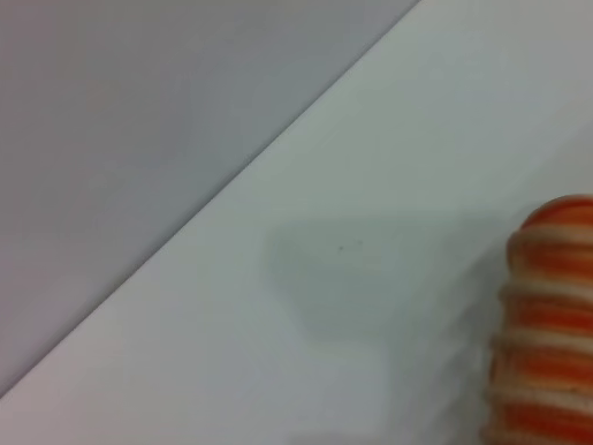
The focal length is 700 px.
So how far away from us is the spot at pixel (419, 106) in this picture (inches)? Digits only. 11.9
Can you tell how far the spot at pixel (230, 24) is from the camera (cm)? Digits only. 25.2
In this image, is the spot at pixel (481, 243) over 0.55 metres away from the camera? no
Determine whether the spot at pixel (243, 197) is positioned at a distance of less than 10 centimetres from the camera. no
